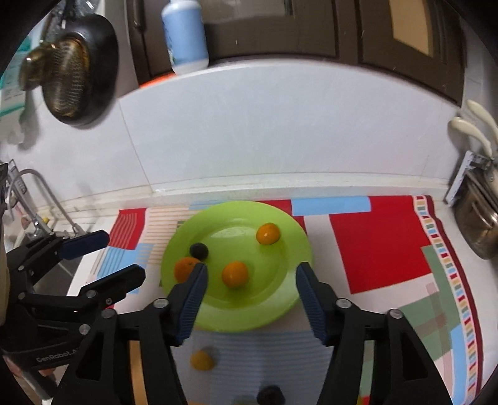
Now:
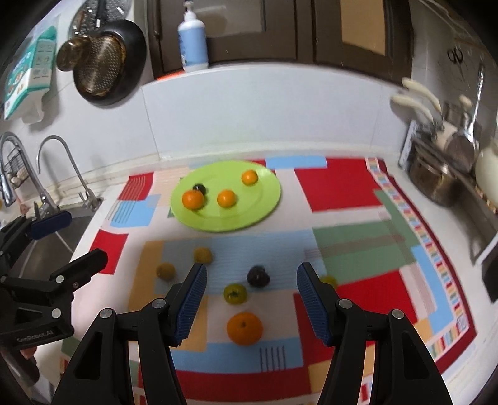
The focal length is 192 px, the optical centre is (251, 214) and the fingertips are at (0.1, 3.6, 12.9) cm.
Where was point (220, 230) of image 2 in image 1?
[225, 330]
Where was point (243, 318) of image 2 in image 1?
out of view
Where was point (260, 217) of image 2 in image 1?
[281, 314]
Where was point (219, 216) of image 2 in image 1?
[225, 303]
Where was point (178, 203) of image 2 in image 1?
[169, 273]
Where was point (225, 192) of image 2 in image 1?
[233, 266]
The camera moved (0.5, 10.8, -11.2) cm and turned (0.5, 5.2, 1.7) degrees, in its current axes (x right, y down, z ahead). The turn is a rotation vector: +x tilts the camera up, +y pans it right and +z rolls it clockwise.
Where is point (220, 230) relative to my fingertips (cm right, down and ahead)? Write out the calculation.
In image 1: (225, 330)
Lens distortion: too large to triangulate
Estimated depth ≈ 29.5 cm
Right of the camera = (x − centre x) × depth / focal length = (220 − 251) × 29.5 / 192 = -4.8 cm
Down from the camera = (y − centre y) × depth / focal length = (230 − 214) × 29.5 / 192 = 2.5 cm
From the fingertips = (right, down, depth) − fingertips = (-4.8, 2.5, 29.5) − (0.1, 3.6, 12.9) = (-4.9, -1.1, 16.6) cm
Would the fingertips close on that exact spot? no
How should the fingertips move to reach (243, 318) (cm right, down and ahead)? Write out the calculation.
In image 1: out of view, so can't triangulate
Estimated depth ≈ 18.3 cm
Right of the camera ≈ -0.9 cm
Down from the camera ≈ 11.1 cm
From the fingertips = (right, down, depth) − fingertips = (-0.9, 11.1, 18.3) − (0.1, 3.6, 12.9) = (-1.0, 7.5, 5.4) cm
Would the fingertips close on that exact spot? no
